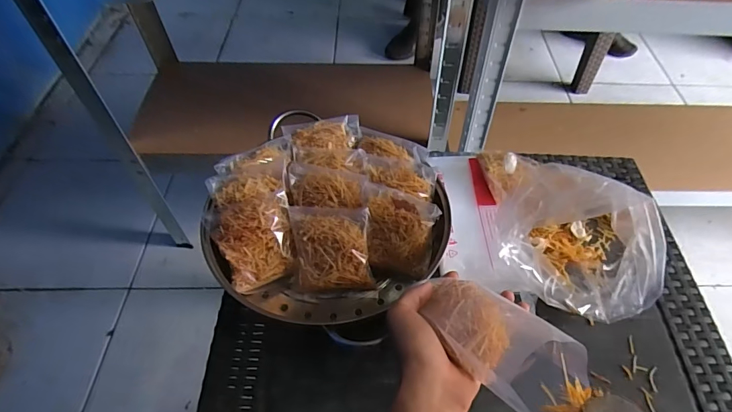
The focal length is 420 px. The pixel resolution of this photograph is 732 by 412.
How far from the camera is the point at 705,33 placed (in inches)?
62.39

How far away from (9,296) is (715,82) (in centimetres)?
223.3

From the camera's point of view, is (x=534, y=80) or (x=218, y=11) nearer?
(x=534, y=80)

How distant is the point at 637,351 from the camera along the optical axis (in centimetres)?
41.5

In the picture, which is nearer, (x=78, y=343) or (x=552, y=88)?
(x=78, y=343)

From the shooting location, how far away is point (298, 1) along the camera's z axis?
177.0 cm

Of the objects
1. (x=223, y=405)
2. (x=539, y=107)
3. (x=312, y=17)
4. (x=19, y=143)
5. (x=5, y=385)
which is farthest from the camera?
(x=312, y=17)

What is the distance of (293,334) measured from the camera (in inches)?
17.18

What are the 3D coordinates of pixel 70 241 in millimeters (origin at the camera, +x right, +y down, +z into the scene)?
(-715, 91, 1088)

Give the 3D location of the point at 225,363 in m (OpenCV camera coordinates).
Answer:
(-0.137, 0.156, 0.421)

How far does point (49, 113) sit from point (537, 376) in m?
1.482

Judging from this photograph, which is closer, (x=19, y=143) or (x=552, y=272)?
(x=552, y=272)

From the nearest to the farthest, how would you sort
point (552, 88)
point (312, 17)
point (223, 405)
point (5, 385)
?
point (223, 405) < point (5, 385) < point (552, 88) < point (312, 17)

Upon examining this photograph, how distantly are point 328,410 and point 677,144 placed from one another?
119.3cm

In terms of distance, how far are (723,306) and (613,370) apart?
2.646 ft

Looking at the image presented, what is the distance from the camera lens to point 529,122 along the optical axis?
1.060 m

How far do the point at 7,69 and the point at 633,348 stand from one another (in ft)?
5.279

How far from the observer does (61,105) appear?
1.320 metres

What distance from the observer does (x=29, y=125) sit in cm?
126.7

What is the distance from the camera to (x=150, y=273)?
1006 millimetres

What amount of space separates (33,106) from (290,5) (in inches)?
36.77

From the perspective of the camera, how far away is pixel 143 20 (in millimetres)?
883

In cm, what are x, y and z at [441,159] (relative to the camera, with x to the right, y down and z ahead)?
(10.5, -6.3, 57.9)
